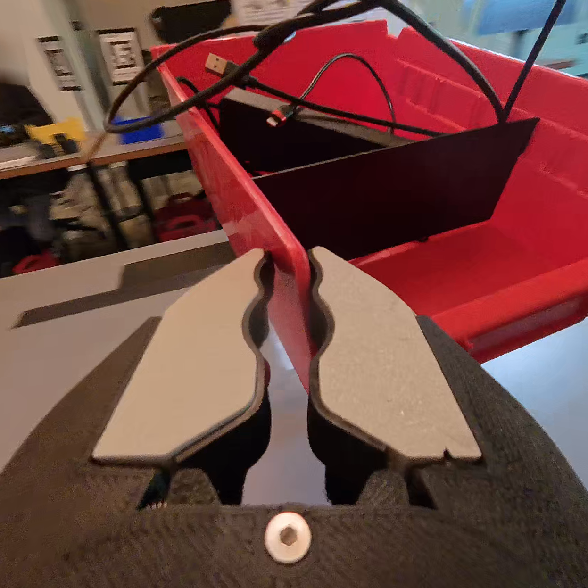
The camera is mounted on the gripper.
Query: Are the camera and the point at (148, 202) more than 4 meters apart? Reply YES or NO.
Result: NO.
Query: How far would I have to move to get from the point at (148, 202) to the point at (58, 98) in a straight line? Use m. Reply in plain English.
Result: Around 2.89 meters.
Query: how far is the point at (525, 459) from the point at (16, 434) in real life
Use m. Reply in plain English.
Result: That's roughly 0.49 meters.
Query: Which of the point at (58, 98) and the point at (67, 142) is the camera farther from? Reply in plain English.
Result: The point at (58, 98) is deeper.
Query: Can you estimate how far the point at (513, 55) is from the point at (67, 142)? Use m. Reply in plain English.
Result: About 1.66 meters, straight-line.
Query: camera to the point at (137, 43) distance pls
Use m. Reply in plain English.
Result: 2.35 meters, roughly.
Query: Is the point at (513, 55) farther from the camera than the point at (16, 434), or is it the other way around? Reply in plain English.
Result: The more distant is the point at (513, 55).
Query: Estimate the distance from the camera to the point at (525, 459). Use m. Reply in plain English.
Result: 0.07 meters, roughly.
